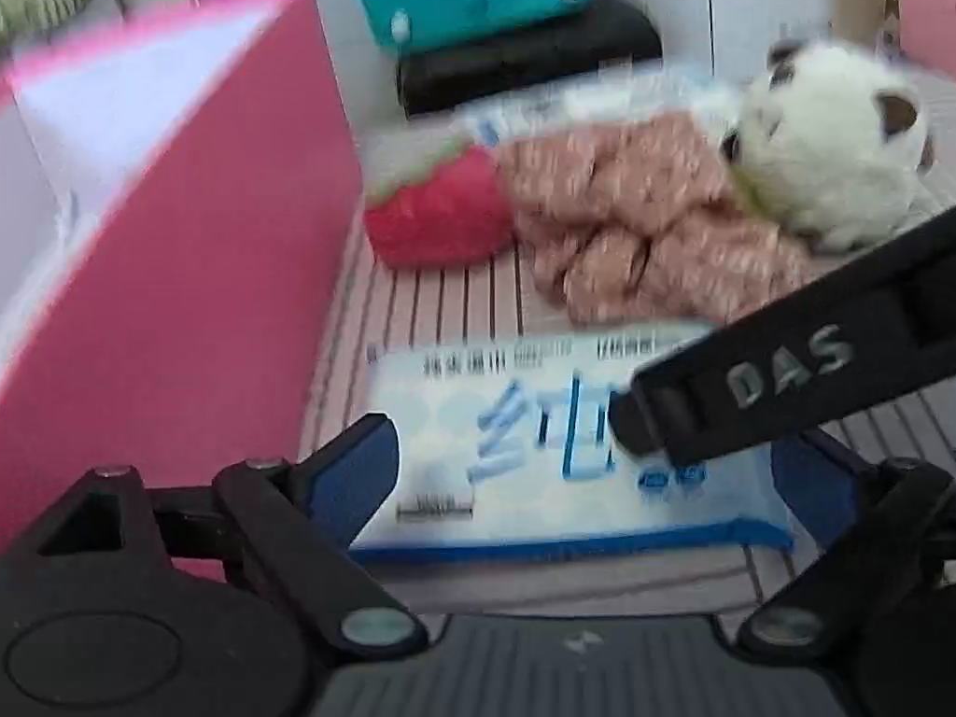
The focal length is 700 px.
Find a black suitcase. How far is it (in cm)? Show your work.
Position in the image: (608, 30)
Edges: (397, 80), (648, 20)
Size in the image = √((648 - 397)² + (80 - 20)²) = 258 px
True size ≈ 32.7 cm
Distance from the camera = focal length × true size / size in the image = 700 × 32.7 / 258 = 88.7 cm
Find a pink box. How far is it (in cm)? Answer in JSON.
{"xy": [99, 271], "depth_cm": 11.8}
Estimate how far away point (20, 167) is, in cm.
28.5
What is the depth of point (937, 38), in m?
0.819
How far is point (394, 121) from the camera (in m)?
1.070
